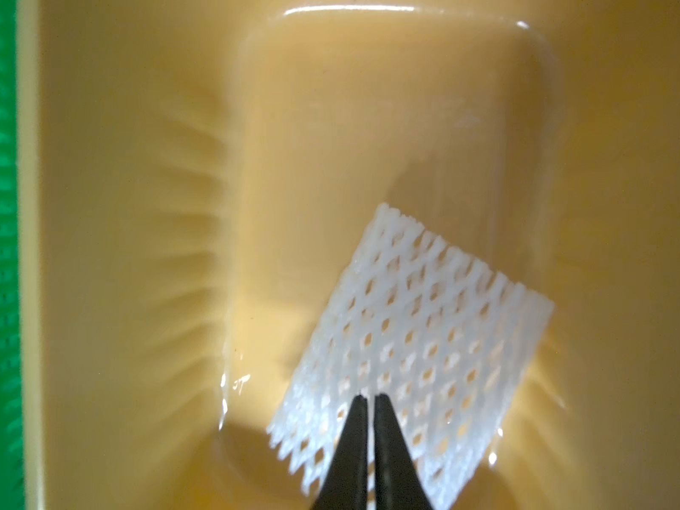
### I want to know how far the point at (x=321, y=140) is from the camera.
Looks like 0.124m.

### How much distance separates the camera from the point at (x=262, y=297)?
Maybe 0.137m.

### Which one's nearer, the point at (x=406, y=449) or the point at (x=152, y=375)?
The point at (x=406, y=449), by the look of it.

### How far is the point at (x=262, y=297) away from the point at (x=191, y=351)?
I get 0.035m.

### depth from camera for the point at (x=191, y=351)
The camera is 0.128m from the point at (x=191, y=351).

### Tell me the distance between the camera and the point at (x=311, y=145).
Roughly 0.125m from the viewpoint.

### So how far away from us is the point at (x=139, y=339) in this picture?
0.103m, roughly.

